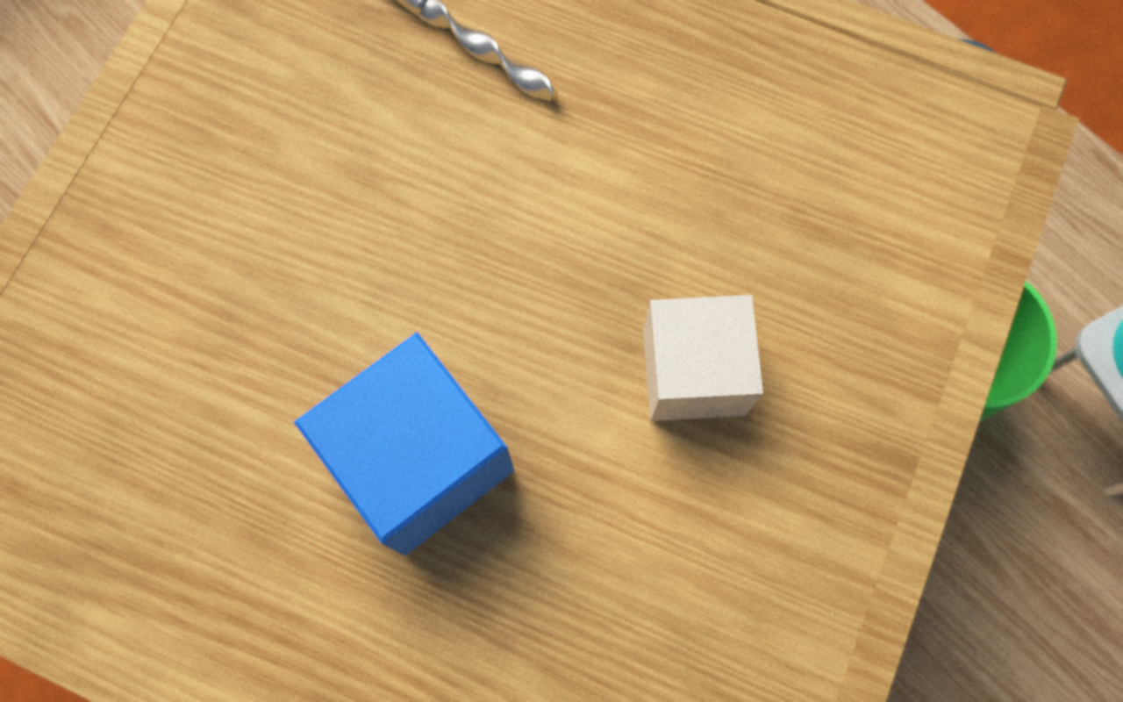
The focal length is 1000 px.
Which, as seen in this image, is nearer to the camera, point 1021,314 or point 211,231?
point 211,231

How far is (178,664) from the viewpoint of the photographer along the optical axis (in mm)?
298

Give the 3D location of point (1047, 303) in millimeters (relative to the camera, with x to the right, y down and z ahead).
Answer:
(307, -30, 628)

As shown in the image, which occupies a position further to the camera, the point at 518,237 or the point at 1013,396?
the point at 1013,396

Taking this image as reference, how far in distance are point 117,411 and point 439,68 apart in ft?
0.523

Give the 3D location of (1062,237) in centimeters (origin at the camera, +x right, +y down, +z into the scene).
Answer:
(32.2, -7.3, 64.0)

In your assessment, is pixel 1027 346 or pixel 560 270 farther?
pixel 1027 346

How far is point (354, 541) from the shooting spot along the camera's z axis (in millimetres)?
308

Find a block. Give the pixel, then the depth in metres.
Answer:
(406,445), 0.273 metres

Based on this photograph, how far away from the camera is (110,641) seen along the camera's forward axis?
0.300m

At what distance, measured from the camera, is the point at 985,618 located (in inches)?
22.61

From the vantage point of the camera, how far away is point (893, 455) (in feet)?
1.031

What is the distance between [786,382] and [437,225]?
0.127m

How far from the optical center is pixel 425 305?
0.329 metres

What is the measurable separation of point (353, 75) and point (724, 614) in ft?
0.730

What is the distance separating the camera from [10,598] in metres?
0.303

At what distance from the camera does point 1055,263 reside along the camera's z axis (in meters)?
0.635

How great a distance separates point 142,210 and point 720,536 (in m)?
0.221
